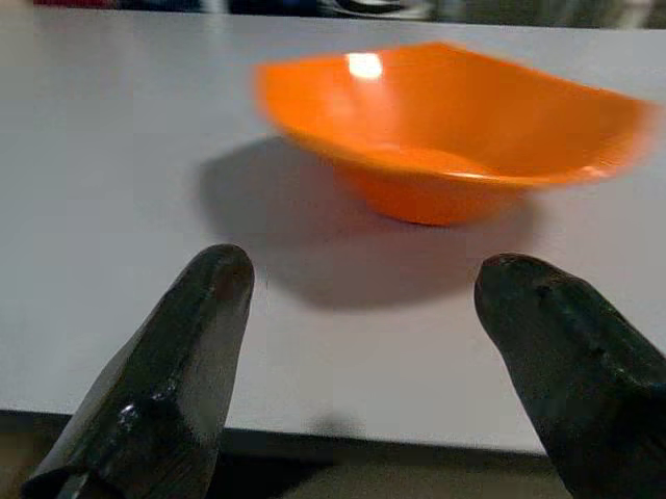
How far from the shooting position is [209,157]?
1.045 feet

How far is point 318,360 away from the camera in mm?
177

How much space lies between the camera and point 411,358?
0.177 m

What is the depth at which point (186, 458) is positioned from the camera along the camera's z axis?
0.205 ft

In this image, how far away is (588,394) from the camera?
0.066m

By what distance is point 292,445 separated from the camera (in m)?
0.154

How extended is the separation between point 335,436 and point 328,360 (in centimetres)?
3.2

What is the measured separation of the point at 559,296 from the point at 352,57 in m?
0.261

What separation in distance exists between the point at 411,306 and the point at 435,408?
0.053 metres

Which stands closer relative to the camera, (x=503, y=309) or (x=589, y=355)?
(x=589, y=355)

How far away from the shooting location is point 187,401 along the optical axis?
6.1cm

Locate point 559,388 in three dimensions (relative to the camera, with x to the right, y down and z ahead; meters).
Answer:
(0.039, 0.025, 0.072)

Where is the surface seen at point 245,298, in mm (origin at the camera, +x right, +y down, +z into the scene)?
(-20, 12, 94)

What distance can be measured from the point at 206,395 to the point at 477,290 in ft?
0.222

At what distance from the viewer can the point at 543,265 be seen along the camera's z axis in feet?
0.281

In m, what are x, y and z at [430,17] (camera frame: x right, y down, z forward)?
(0.204, -0.479, 0.883)

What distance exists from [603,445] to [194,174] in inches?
11.29

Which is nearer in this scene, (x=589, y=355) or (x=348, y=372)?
(x=589, y=355)

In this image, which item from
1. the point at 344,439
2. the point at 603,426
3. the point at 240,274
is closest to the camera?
the point at 603,426

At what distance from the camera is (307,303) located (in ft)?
0.666

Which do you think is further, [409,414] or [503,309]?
[409,414]

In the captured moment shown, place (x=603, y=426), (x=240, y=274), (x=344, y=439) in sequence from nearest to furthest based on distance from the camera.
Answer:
(x=603, y=426) → (x=240, y=274) → (x=344, y=439)

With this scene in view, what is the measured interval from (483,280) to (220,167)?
246mm
